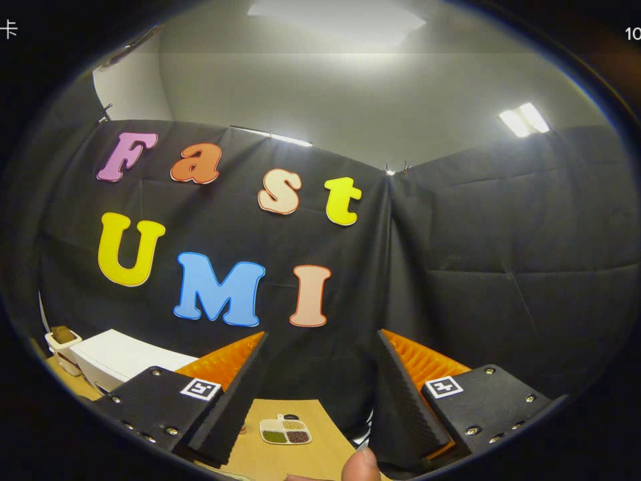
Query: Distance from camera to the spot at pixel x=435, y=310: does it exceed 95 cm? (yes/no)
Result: no
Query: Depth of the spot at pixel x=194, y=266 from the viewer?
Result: roughly 63.2 cm
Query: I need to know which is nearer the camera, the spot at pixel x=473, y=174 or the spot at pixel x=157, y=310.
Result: the spot at pixel x=157, y=310
